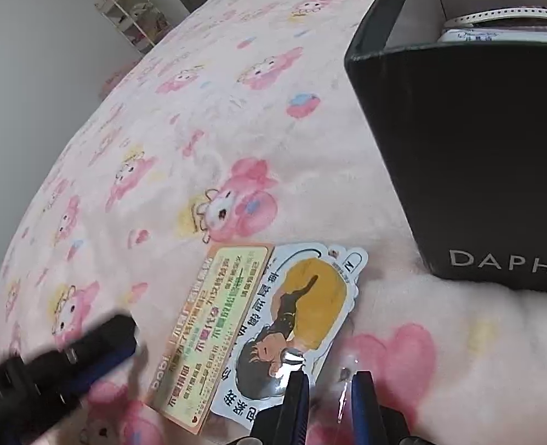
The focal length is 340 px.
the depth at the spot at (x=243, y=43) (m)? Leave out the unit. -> 0.483
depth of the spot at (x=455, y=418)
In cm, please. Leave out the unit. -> 9.4
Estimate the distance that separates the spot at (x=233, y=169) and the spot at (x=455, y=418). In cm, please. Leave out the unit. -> 22.4
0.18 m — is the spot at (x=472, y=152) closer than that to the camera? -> Yes
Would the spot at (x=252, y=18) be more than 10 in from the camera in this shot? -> Yes
